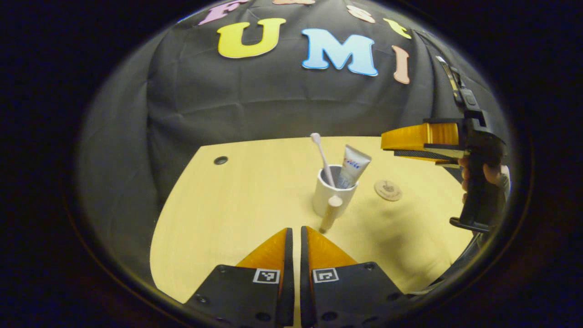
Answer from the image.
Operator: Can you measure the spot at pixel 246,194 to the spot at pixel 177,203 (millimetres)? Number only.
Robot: 228
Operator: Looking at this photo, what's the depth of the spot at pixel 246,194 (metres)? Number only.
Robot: 0.367
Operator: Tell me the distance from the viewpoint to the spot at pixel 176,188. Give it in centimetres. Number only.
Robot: 36.7
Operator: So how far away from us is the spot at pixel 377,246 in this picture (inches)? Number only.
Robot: 8.8
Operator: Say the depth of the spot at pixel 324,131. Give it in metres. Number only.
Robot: 0.715
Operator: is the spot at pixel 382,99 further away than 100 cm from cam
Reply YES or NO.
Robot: NO
